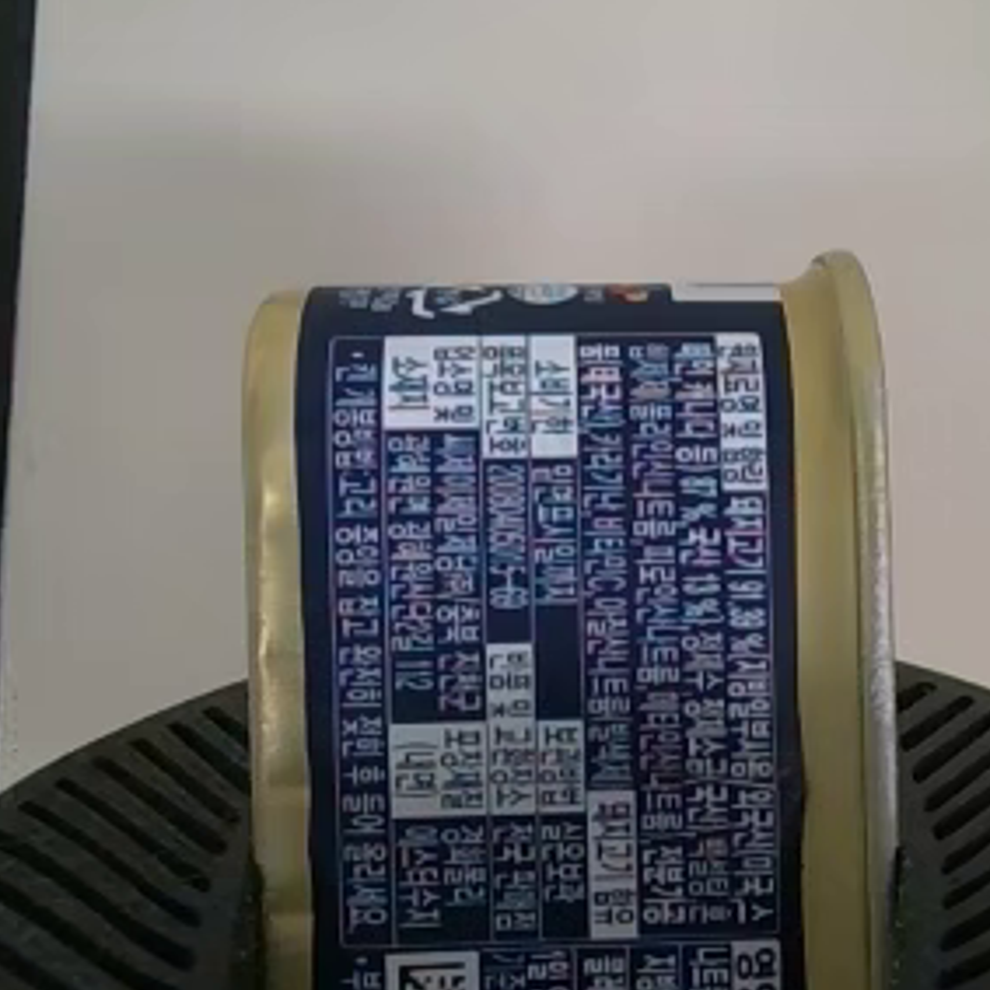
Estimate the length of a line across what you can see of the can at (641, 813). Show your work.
Real span ≈ 4.3 cm
Edges: (256, 826), (892, 805)
Span in the image = √((892 - 256)² + (826 - 805)²) = 636 px
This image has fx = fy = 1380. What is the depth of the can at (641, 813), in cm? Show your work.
Depth = focal length · real span / span in the image = 1380 · 4.3 / 636 = 9.3 cm
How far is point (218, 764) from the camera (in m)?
0.11
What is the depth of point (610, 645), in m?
0.09
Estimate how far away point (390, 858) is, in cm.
9.3
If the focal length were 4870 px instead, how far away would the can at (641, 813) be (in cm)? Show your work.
Depth = focal length · real span / span in the image = 4870 · 4.3 / 636 = 32.9 cm
